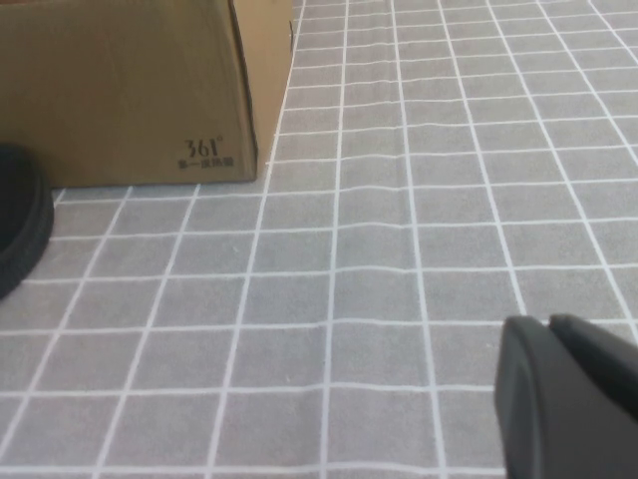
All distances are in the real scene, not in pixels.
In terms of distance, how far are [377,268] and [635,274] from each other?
132mm

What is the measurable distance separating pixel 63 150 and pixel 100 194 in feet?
0.121

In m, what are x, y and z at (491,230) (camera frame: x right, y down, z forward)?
(0.105, -0.009, 0.350)

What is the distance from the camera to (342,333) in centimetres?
29.9

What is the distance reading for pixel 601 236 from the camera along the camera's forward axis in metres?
0.338

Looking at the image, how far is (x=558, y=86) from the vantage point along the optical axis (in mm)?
474

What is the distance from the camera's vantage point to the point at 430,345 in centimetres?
28.9

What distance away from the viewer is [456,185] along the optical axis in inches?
15.20

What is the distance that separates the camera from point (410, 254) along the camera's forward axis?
13.36 inches

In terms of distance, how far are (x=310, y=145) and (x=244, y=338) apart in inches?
7.33

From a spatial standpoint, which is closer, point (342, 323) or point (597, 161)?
point (342, 323)

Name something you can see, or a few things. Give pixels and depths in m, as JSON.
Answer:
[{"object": "shoe", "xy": [20, 215], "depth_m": 0.374}]

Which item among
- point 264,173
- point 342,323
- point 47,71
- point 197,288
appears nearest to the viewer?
point 342,323

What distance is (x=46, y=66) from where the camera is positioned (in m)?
0.365

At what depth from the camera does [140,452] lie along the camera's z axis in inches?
10.25

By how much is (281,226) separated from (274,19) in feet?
0.609

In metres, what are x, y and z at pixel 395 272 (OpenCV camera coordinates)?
(0.046, 0.015, 0.329)

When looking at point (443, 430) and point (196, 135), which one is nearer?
point (443, 430)
